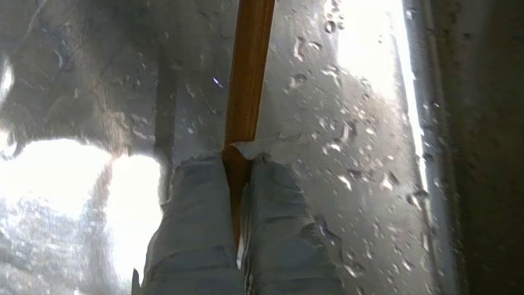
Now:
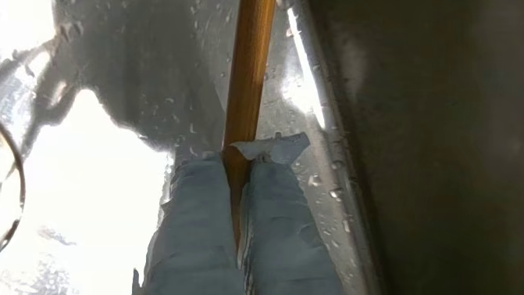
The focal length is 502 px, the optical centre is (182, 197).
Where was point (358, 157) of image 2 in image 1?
[458, 150]
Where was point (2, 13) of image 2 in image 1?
out of view
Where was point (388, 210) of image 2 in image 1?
[501, 230]
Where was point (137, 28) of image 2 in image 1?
out of view
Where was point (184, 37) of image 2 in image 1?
out of view
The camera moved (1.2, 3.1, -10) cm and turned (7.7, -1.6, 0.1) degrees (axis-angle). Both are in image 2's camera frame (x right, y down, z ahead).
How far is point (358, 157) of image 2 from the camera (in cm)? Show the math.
In image 1: (458, 150)
Lens distortion: small
With the camera's turn undone = (458, 150) rotated by (-7.7, 1.6, -0.1) degrees = (475, 217)
Disparity in x = 475 - 358 = 117 px
Pixels from centre = 475 - 182 = 293 px
Depth = (focal length * move right - pixels from centre * move ahead) / disparity = (502 * 1.2 - 293 * (-10)) / 117 = (602.4 - (-2930)) / 117 = 3532.4 / 117 = 30.2 cm
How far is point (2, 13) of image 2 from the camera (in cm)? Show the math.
In image 1: out of view, so can't triangulate
Depth: about 27.5 cm
